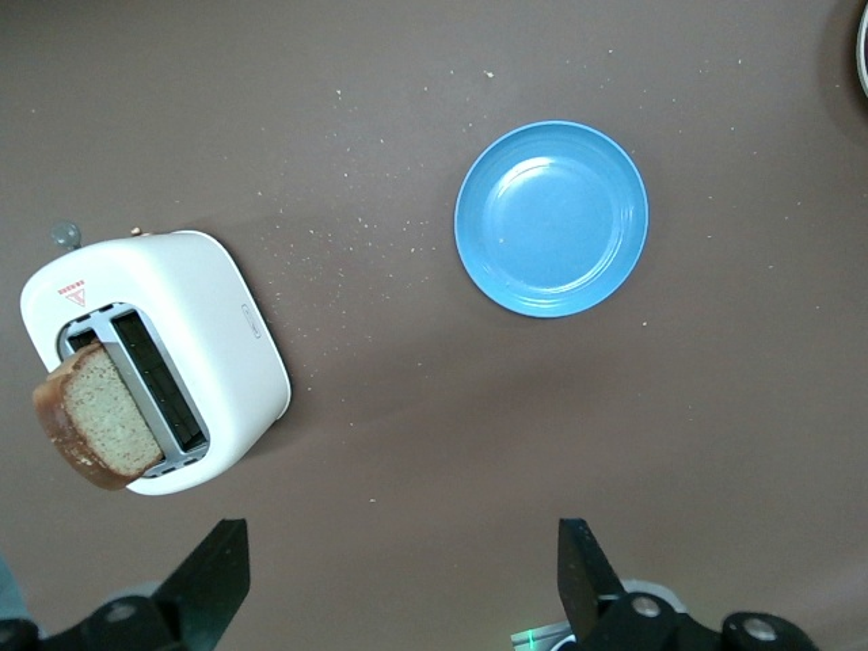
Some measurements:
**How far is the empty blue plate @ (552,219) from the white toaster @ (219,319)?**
It's about 13.6 inches.

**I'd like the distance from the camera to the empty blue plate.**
Approximately 21.7 inches.

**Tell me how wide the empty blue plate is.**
Somewhere near 7.8 inches.

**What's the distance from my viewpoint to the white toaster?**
I'd say 19.0 inches.

